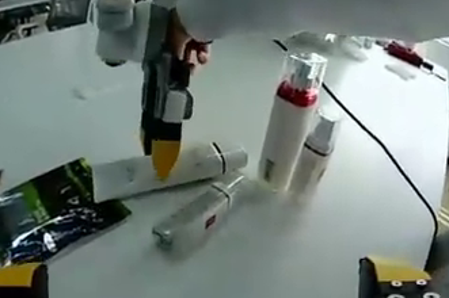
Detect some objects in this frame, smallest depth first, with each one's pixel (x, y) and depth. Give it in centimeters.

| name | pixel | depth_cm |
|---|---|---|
| white bottle | [185, 230] | 26.1 |
| white bottle | [296, 98] | 27.4 |
| white bottle | [312, 163] | 28.4 |
| white bottle | [129, 178] | 31.7 |

